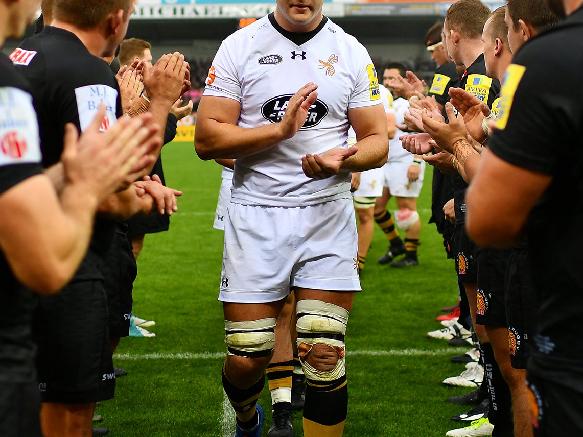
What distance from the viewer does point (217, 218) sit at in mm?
6244

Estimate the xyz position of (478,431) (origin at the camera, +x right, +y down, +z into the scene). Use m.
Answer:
(1.14, 1.29, 5.17)

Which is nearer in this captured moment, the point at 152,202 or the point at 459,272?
the point at 152,202

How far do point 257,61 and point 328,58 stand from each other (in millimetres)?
349

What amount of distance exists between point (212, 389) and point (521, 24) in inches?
141

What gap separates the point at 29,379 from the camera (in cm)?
196

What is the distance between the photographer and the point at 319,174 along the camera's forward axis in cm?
398

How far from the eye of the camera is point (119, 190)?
2607 mm

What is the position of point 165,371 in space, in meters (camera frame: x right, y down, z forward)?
(-0.97, 1.18, 6.52)

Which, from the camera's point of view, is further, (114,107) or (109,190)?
(114,107)

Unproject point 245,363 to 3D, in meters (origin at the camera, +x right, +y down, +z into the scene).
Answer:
(-0.23, 0.71, 4.14)

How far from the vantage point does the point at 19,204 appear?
1.75m

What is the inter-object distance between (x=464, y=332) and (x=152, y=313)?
3132mm

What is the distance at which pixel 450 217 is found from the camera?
5.86 meters

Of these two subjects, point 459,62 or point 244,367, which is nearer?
point 244,367

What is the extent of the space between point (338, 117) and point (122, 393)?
2854mm

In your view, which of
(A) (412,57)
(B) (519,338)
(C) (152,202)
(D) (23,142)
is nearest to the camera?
(D) (23,142)

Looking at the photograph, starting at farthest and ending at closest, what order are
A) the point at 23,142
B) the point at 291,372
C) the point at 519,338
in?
the point at 291,372
the point at 519,338
the point at 23,142

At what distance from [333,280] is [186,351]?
3.37m

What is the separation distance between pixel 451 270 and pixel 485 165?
8.79m

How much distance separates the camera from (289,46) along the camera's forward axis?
418 cm

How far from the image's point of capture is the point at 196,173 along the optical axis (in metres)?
22.7

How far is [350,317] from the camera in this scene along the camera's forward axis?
27.1 ft
